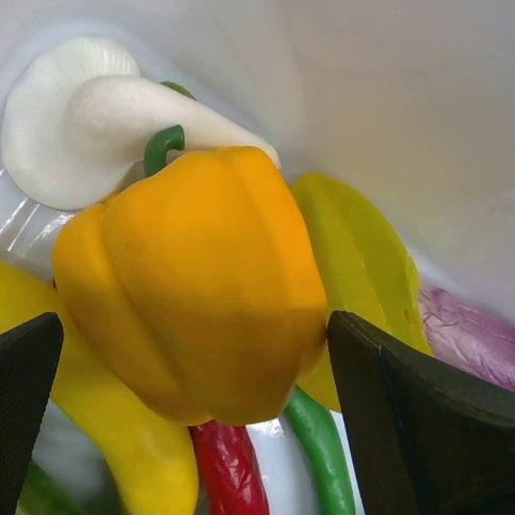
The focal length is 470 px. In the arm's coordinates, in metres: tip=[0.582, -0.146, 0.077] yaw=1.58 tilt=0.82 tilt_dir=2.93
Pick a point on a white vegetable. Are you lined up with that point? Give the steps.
White vegetable: pixel (77, 133)
Where the gripper would land if lowered vertically: (194, 321)
Offset right in the picture ≈ -0.036 m
Offset up in the picture ≈ 0.062 m
Picture right, in the arm's axes = (cos(yaw), sin(yaw)) = (cos(1.58), sin(1.58)) = (-0.009, 1.000)
Picture up, in the arm's axes = (-sin(yaw), cos(yaw)) = (-1.000, -0.009)
Move = offset right · picture right + offset up · picture up = -0.036 · (-0.009, 1.000) + 0.062 · (-1.000, -0.009) = (-0.062, -0.037) m
Target = tip + move = (0.582, -0.146) + (-0.062, -0.037) = (0.520, -0.183) m
Distance to move = √((-0.062)² + (-0.037)²) = 0.072 m
Lined up (within 0.02 m)? 0.072 ≥ 0.02, so no
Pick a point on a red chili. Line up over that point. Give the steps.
Red chili: pixel (223, 447)
Where the gripper would land if lowered vertically: (194, 321)
Offset right in the picture ≈ 0.017 m
Offset up in the picture ≈ -0.059 m
Picture right, in the arm's axes = (cos(yaw), sin(yaw)) = (cos(1.58), sin(1.58)) = (-0.009, 1.000)
Picture up, in the arm's axes = (-sin(yaw), cos(yaw)) = (-1.000, -0.009)
Move = offset right · picture right + offset up · picture up = 0.017 · (-0.009, 1.000) + (-0.059) · (-1.000, -0.009) = (0.059, 0.018) m
Target = tip + move = (0.582, -0.146) + (0.059, 0.018) = (0.641, -0.128) m
Distance to move = √(0.059² + 0.018²) = 0.062 m
Already lined up (within 0.02 m)? 0.062 ≥ 0.02, so no
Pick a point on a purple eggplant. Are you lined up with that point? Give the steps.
Purple eggplant: pixel (475, 342)
Where the gripper would land if lowered vertically: (194, 321)
Offset right in the picture ≈ 0.128 m
Offset up in the picture ≈ -0.020 m
Picture right, in the arm's axes = (cos(yaw), sin(yaw)) = (cos(1.58), sin(1.58)) = (-0.009, 1.000)
Picture up, in the arm's axes = (-sin(yaw), cos(yaw)) = (-1.000, -0.009)
Move = offset right · picture right + offset up · picture up = 0.128 · (-0.009, 1.000) + (-0.020) · (-1.000, -0.009) = (0.019, 0.128) m
Target = tip + move = (0.582, -0.146) + (0.019, 0.128) = (0.601, -0.018) m
Distance to move = √(0.019² + 0.128²) = 0.129 m
Lined up (within 0.02 m)? 0.129 ≥ 0.02, so no
